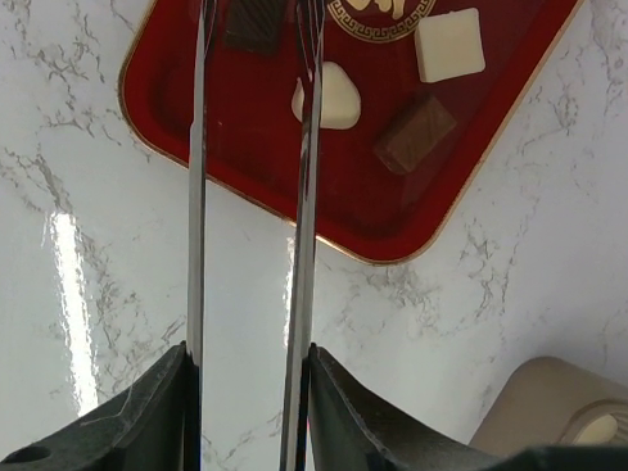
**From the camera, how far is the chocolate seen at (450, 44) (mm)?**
223 mm

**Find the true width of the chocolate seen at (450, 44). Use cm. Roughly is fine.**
3 cm

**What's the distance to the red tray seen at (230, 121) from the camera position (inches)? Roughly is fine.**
10 in

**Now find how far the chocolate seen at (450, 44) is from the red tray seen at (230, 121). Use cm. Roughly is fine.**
11 cm

